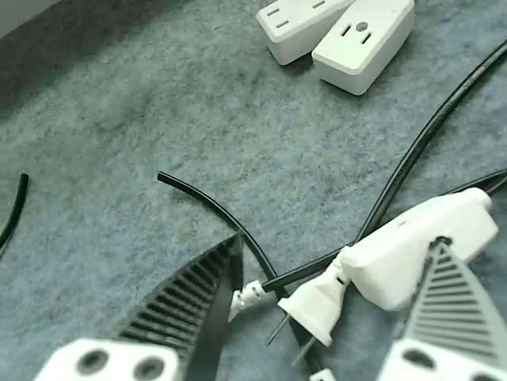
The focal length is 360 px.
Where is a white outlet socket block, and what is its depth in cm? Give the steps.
Location: (363, 41)
Edge pixels: (340, 17), (391, 59)
Span in the image = sqrt((391 - 340)^2 + (59 - 17)^2) = 66 px
True span ≈ 3.4 cm
Depth = focal length * true span / span in the image = 360 * 3.4 / 66 = 18.5 cm
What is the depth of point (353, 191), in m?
0.166
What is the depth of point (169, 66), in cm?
24.5
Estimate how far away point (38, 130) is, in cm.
27.0
